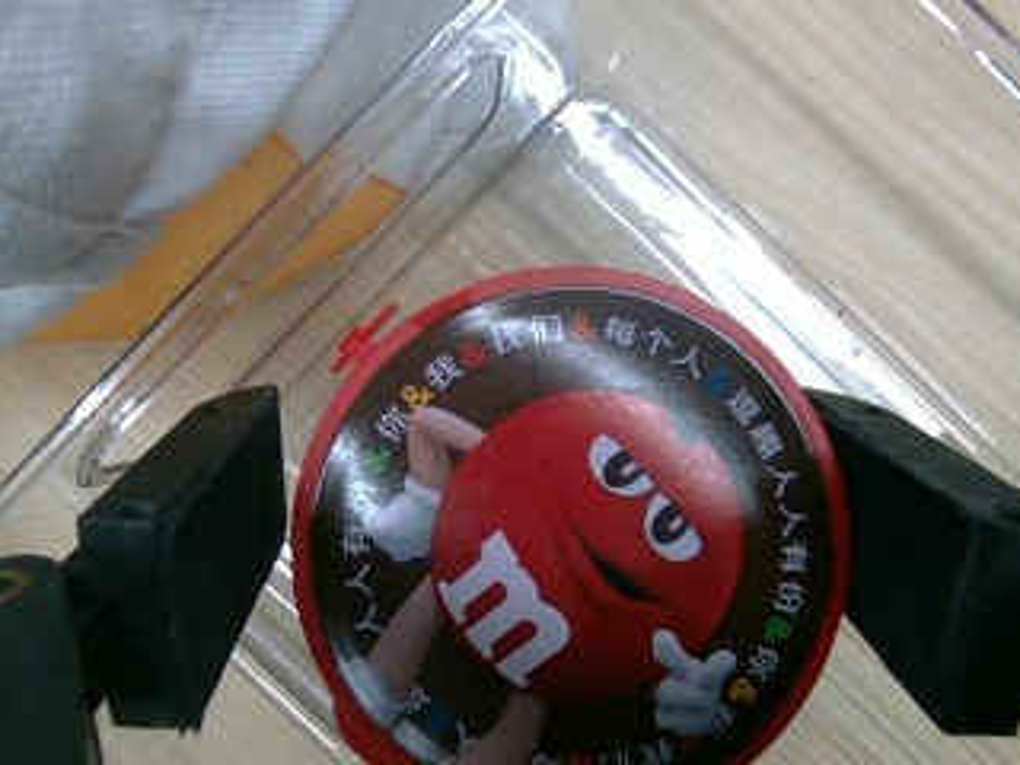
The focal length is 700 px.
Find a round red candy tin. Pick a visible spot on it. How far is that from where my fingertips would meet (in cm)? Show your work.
Where the fingertips would meet: at (522, 422), depth ≈ 11.2 cm
Round red candy tin: at (565, 540), depth ≈ 6.8 cm
Ahead = object depth - fingertip depth = 6.8 - 11.2 = -4.4 cm
Right of the fingertips ≈ 0.1 cm
Down from the fingertips ≈ 0.9 cm
Distance = √(ahead² + right² + down²) = √((-4.4)² + 0.1² + 0.9²) = 4.5 cm
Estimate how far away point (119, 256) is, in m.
0.073
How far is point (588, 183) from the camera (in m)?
0.160
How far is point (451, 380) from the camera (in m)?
0.068
